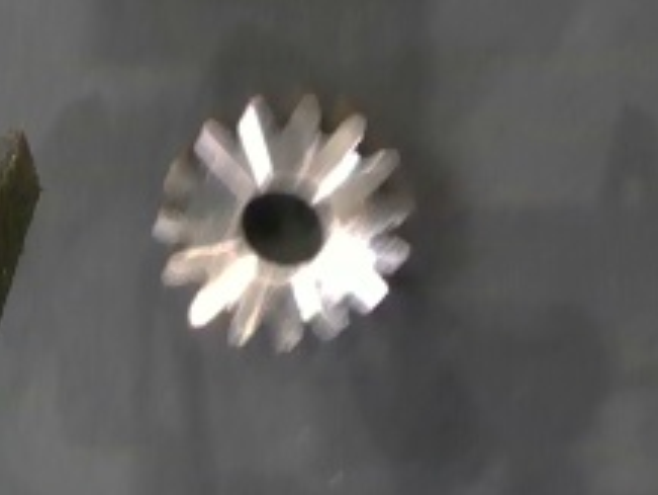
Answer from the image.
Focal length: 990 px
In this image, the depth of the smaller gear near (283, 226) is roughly 171 millimetres.
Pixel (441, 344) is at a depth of 203 millimetres.
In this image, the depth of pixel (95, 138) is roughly 185 millimetres.
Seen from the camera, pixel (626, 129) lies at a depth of 194 millimetres.
